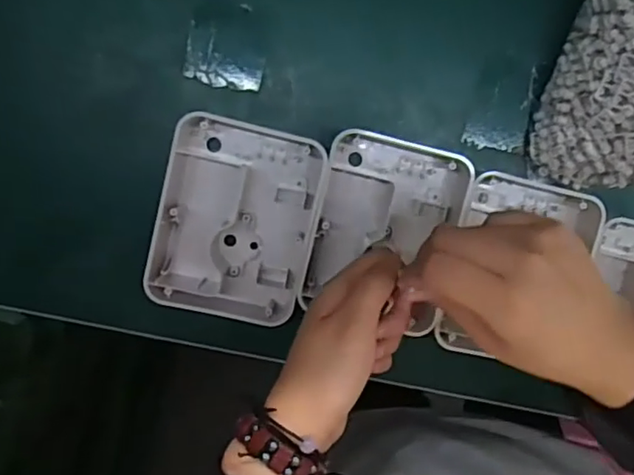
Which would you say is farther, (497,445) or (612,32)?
(497,445)

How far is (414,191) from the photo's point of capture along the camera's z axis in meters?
0.42

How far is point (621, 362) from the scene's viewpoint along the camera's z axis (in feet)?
0.87

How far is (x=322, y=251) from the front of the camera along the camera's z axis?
0.42 m

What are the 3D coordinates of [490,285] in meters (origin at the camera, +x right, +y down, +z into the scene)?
(0.079, 0.022, 0.261)

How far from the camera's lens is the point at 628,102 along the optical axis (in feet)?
1.17

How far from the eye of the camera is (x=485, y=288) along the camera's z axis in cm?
26.2

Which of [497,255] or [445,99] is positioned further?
[445,99]

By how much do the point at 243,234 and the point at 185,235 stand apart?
1.57 inches

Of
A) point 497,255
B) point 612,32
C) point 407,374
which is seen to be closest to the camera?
point 497,255

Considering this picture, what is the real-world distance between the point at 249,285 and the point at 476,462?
0.20m

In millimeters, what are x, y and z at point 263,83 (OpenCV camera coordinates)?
(-37, -108, 415)

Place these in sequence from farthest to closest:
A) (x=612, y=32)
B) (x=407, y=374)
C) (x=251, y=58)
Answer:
(x=407, y=374), (x=251, y=58), (x=612, y=32)

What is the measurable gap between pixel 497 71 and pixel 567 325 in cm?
23.1

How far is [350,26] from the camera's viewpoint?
449mm

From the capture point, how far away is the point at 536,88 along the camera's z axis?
0.42m

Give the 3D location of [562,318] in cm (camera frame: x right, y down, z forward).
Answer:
(11.1, 3.7, 25.8)

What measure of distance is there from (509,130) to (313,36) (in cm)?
16.2

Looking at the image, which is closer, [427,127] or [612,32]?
[612,32]

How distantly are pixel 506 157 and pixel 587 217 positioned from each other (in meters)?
0.07

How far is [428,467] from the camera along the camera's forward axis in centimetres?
39.2

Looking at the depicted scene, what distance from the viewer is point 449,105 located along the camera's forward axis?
0.42 m

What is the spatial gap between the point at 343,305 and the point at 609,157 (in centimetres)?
22.2
